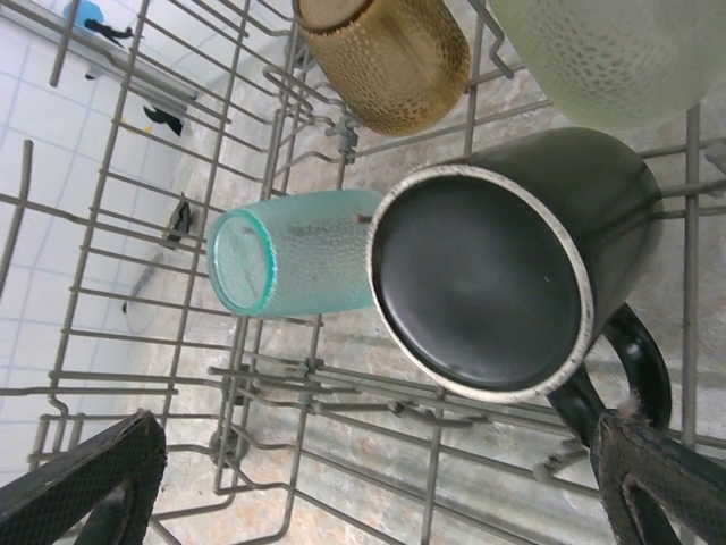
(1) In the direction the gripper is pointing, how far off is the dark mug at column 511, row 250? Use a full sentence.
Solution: The approach-axis offset between the TCP and the dark mug at column 511, row 250 is 46mm.
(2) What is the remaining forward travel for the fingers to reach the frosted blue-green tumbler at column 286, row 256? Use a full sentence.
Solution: The axial distance from the jaws to the frosted blue-green tumbler at column 286, row 256 is 123mm.
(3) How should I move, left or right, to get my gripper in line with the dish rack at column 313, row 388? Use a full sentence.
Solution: To bring the tool in line with the dish rack at column 313, row 388, nudge it left.
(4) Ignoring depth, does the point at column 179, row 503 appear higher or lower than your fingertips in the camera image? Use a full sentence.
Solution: In the camera image, the point at column 179, row 503 appears lower than the fingertips.
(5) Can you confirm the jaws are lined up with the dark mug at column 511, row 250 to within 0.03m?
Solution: no
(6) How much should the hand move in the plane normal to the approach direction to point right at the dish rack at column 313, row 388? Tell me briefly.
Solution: Move 41mm to the left and 129mm down.
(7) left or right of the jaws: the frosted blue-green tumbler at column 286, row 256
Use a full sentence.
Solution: With respect to the fingers, the frosted blue-green tumbler at column 286, row 256 is located on the left.
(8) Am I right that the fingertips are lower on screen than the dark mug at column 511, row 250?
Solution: Yes.
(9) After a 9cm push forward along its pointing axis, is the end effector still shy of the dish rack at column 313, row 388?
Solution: yes
